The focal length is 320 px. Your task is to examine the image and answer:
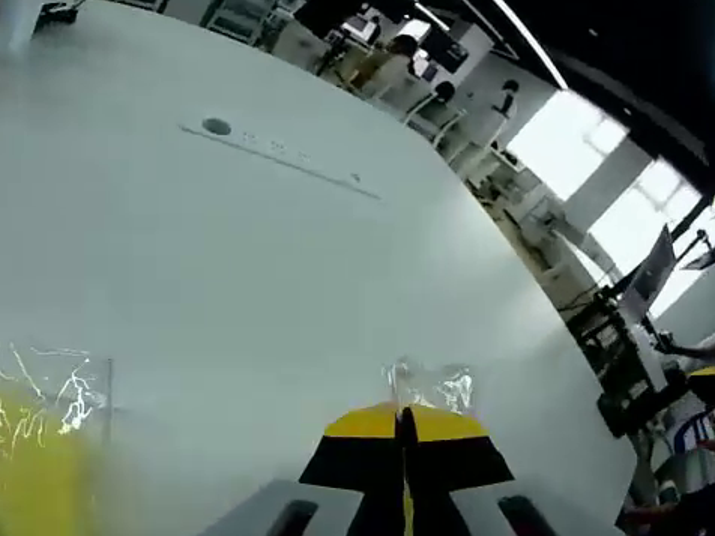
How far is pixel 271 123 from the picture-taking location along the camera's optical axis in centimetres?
42.6

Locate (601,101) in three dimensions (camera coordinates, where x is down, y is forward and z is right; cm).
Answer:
(-277.5, 355.0, 393.2)

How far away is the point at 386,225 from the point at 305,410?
0.911 ft

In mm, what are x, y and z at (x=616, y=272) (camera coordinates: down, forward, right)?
(105, 3390, 3612)

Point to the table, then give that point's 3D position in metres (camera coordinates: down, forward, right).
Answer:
[217,271], at (0.003, 0.213, -0.101)

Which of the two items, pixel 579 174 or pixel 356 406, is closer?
pixel 356 406

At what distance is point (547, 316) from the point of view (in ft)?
1.795

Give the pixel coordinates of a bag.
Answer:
(9, 455)

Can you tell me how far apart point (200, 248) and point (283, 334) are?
0.288 feet

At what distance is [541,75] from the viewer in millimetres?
4473

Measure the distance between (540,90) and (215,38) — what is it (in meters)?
6.059

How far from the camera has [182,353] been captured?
0.522 feet

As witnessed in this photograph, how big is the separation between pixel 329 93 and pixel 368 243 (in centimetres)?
59.1

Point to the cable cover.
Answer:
[277, 150]

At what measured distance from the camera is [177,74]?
0.370 metres

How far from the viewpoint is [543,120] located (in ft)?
14.691

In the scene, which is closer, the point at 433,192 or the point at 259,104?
the point at 259,104

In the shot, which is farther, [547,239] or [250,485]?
[547,239]

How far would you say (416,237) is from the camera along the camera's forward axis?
43.5 centimetres

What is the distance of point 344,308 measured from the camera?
26.2cm
